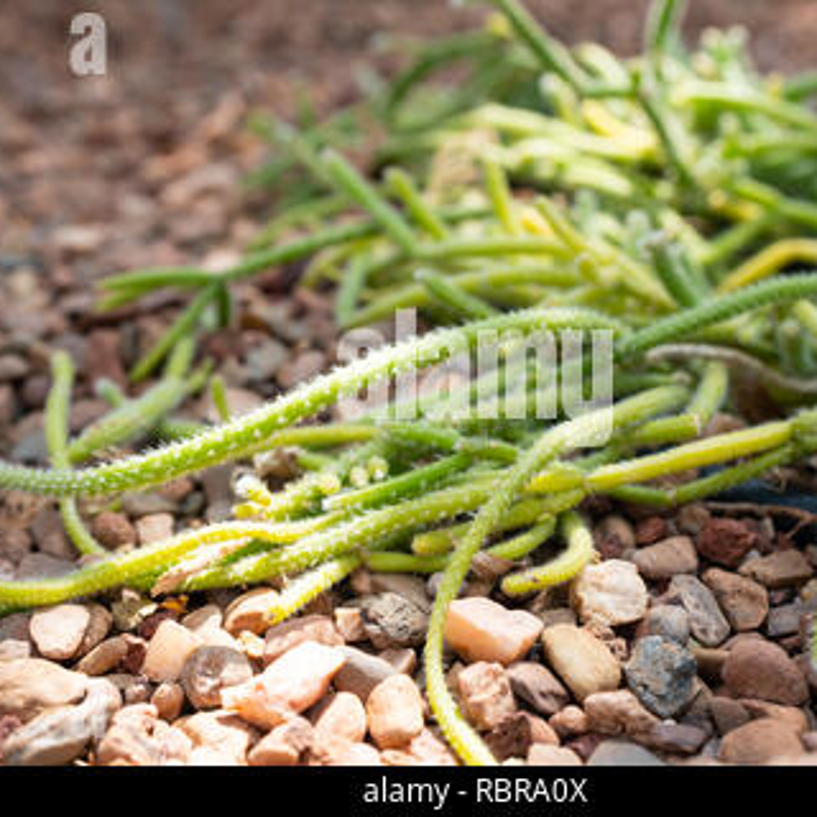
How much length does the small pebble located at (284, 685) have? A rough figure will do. 23 millimetres
